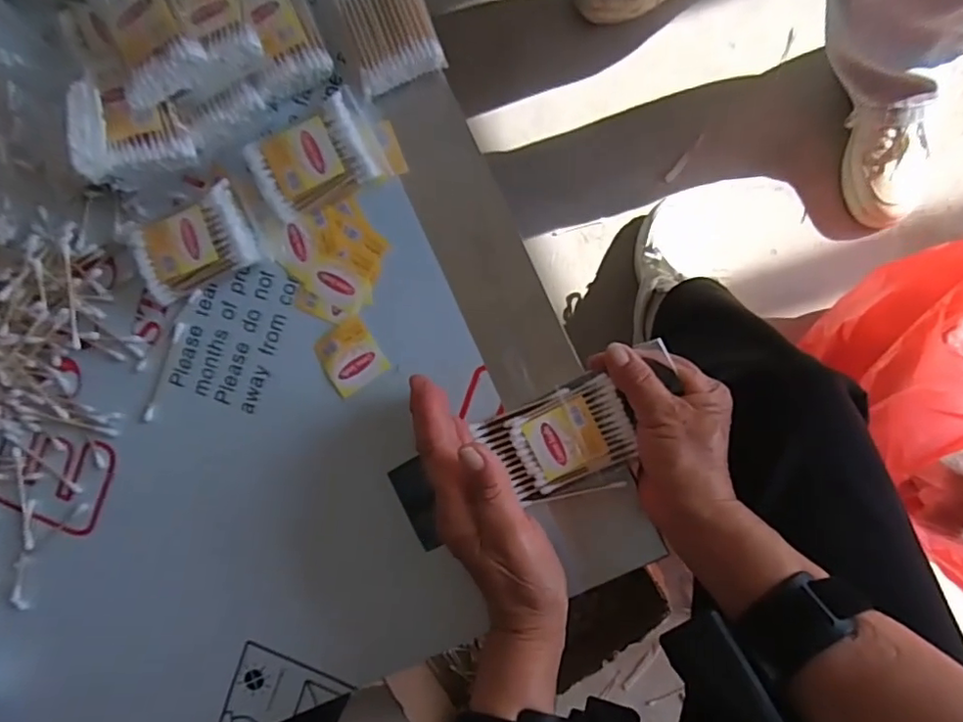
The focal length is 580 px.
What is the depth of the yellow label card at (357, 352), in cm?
39.1
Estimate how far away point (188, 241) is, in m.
0.38
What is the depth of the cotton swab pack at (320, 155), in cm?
38.1
